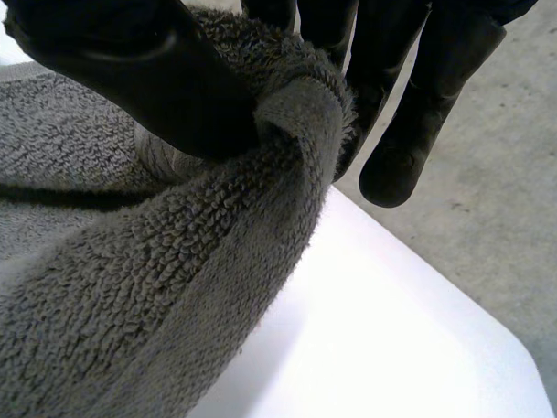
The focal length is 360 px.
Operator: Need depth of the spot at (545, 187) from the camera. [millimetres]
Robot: Approximately 533mm
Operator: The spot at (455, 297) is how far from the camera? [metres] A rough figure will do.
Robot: Approximately 0.58m
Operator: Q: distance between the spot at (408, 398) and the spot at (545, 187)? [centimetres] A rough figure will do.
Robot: Approximately 39cm
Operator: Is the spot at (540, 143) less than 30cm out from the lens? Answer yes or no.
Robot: No
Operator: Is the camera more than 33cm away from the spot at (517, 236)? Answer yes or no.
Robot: Yes
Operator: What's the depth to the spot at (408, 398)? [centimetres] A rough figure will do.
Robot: Approximately 36cm
